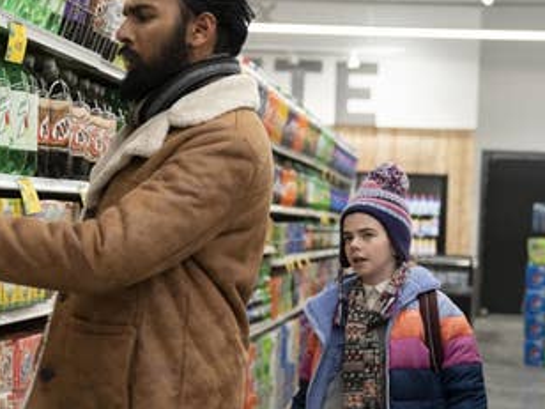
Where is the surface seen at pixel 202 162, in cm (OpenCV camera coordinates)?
(-13, -8, 214)

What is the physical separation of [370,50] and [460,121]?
167 cm

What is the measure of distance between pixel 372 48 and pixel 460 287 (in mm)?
4071

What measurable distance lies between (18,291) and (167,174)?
4.47 feet

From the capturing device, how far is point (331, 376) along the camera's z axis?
11.5 ft

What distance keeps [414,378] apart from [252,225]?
1.24 metres

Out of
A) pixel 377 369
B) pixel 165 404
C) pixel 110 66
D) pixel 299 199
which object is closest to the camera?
pixel 165 404

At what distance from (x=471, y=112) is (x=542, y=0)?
8.18 ft

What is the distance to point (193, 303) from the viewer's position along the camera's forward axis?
220cm

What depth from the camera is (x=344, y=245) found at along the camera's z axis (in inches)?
142

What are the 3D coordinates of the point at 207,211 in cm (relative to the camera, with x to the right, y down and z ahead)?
(-12, 1, 212)

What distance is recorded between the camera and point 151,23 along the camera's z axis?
90.4 inches

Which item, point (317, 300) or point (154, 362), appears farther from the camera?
point (317, 300)

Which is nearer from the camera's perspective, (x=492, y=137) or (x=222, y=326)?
(x=222, y=326)

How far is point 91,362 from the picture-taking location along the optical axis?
218 centimetres

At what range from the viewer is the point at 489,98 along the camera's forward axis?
759 inches

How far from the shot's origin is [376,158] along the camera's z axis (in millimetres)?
17215

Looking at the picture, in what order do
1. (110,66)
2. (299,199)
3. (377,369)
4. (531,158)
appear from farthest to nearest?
(531,158), (299,199), (110,66), (377,369)

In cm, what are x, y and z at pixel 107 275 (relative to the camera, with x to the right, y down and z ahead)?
(-29, 12, 202)

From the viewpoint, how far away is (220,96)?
2234 millimetres

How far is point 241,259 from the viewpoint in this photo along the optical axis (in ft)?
7.45

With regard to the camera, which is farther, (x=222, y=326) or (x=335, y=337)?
(x=335, y=337)

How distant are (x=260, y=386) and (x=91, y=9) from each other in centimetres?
372
